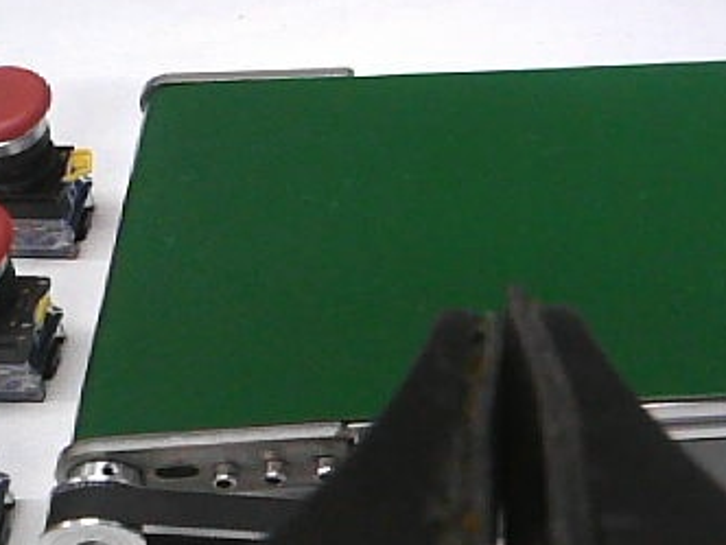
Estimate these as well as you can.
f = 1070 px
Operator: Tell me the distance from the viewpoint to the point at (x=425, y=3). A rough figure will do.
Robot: 55 centimetres
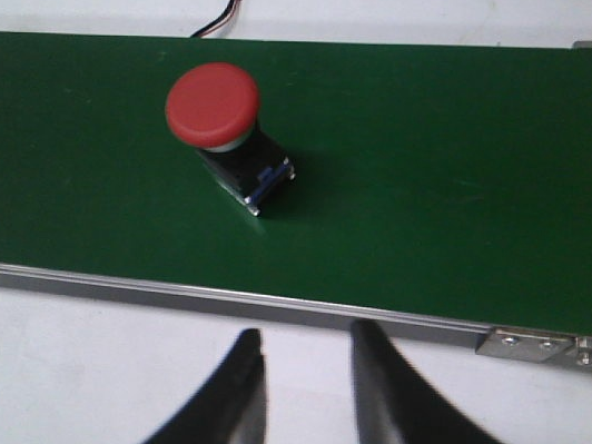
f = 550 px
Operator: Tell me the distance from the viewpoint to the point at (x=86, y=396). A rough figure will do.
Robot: 33 centimetres
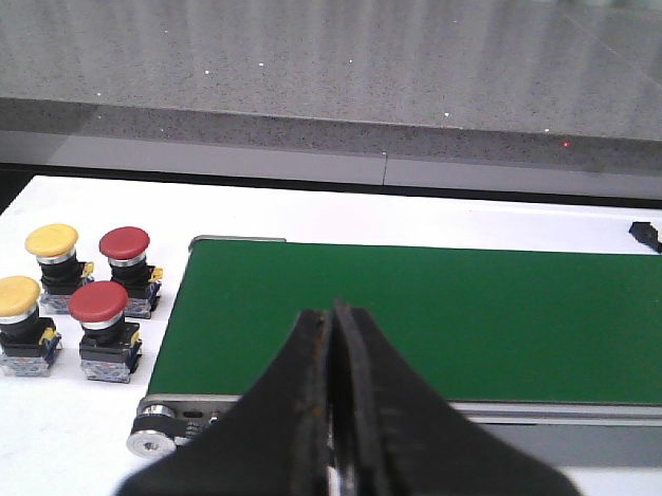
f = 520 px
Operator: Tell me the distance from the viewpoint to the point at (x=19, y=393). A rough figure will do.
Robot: 39 centimetres
